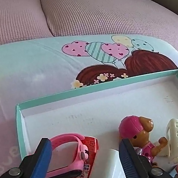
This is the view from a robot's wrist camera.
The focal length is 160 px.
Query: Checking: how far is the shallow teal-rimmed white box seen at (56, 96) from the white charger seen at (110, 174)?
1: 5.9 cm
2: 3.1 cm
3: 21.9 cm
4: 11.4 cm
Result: 4: 11.4 cm
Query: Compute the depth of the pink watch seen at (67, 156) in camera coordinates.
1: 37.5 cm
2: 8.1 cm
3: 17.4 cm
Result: 3: 17.4 cm
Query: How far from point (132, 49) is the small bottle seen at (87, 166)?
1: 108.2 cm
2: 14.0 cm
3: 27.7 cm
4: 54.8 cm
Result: 3: 27.7 cm
